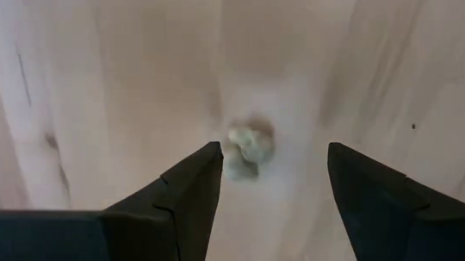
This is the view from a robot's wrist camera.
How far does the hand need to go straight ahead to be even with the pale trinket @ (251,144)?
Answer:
approx. 1.3 centimeters
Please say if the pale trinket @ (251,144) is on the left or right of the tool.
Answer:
left
